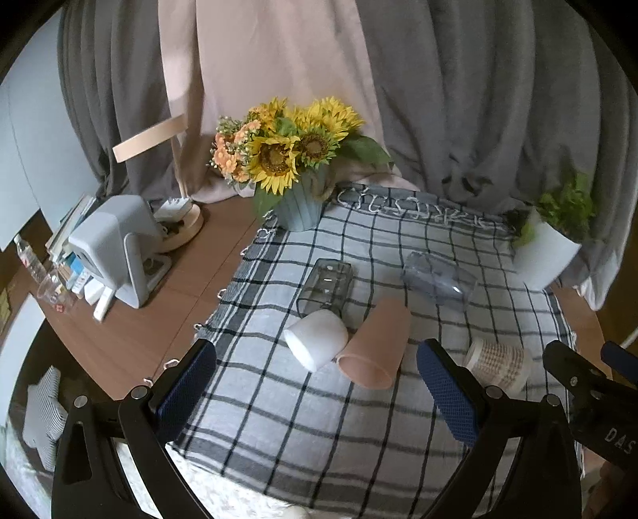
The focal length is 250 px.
The scene depth at the surface at (419, 139) is 16.8 in.
By my estimate, the surface at (315, 349) is 10.8 in from the camera.
Between the surface at (114, 207) and the surface at (319, 466), the object deeper in the scene is the surface at (114, 207).
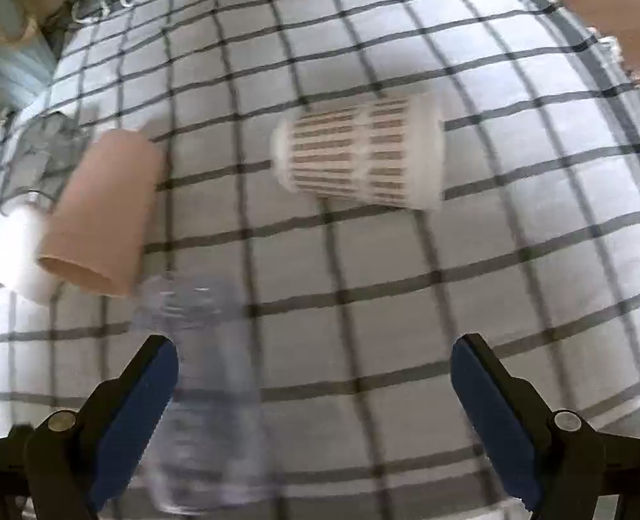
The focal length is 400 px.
The scene depth at the surface at (316, 181) is 8.6 in.
By my estimate, the surface at (64, 217) is 8.3 in from the camera.
